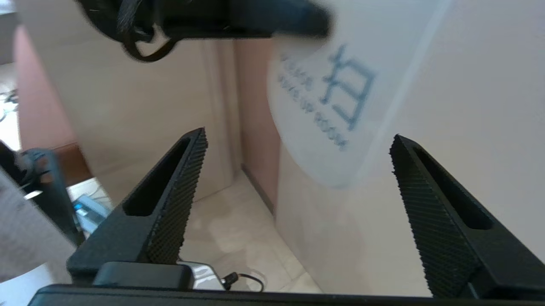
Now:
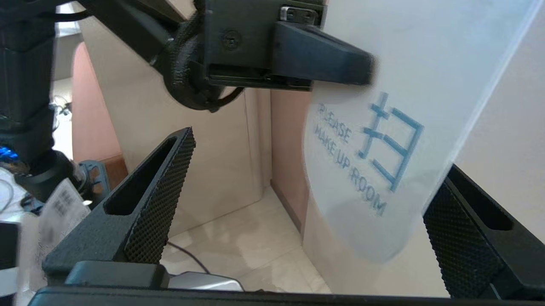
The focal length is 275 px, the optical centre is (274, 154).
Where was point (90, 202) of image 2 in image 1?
[37, 194]
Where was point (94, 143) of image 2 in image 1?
[44, 131]
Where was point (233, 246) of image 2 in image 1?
[206, 232]
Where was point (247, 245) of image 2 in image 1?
[220, 230]
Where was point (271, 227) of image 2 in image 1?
[244, 210]
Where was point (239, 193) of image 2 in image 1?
[210, 178]
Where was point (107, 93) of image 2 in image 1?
[53, 74]
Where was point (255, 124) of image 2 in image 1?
[221, 106]
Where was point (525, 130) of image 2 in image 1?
[479, 94]
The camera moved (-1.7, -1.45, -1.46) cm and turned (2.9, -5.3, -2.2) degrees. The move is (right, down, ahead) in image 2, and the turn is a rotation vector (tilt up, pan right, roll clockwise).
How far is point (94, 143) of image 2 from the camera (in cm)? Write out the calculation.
In image 1: (44, 131)
Lens distortion: small
Corrected for the turn = (44, 131) rotated by (-2.9, 5.3, 2.2) degrees = (86, 138)
Shift in x = 86 − 94 = -8 px, too small to triangulate
Depth ≈ 81.7 cm
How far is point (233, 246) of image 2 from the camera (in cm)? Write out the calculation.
In image 1: (206, 232)
Lens distortion: small
Corrected for the turn = (206, 232) rotated by (-2.9, 5.3, 2.2) degrees = (228, 243)
Shift in x = 228 − 233 = -5 px, too small to triangulate
Depth ≈ 106.2 cm
